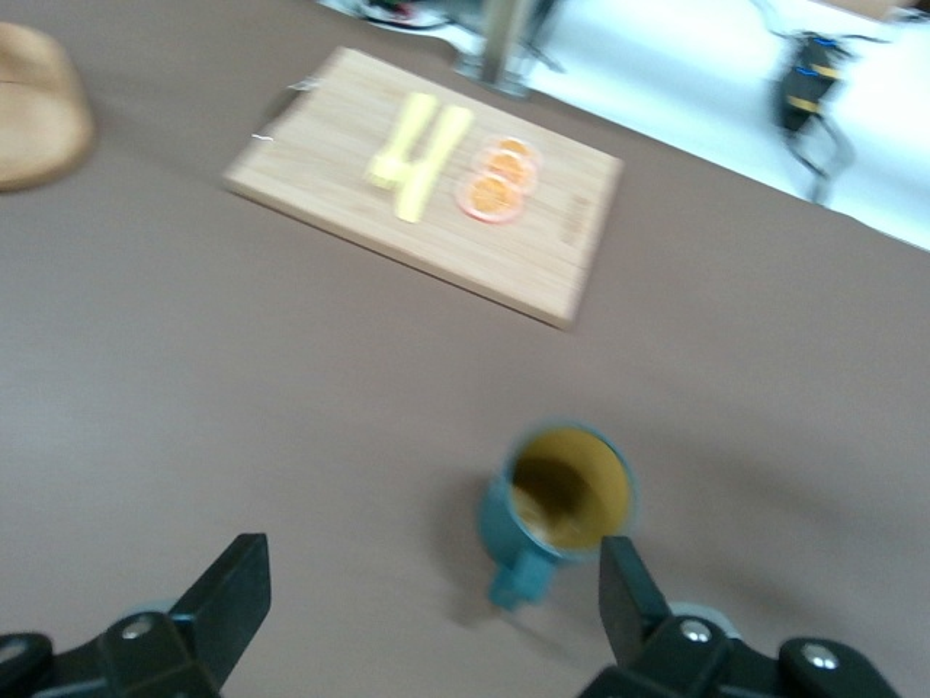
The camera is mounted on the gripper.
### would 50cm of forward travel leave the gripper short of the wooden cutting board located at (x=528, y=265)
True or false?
False.

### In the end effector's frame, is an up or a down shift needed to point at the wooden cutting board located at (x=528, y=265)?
up

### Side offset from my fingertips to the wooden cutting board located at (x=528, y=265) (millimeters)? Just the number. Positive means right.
+63

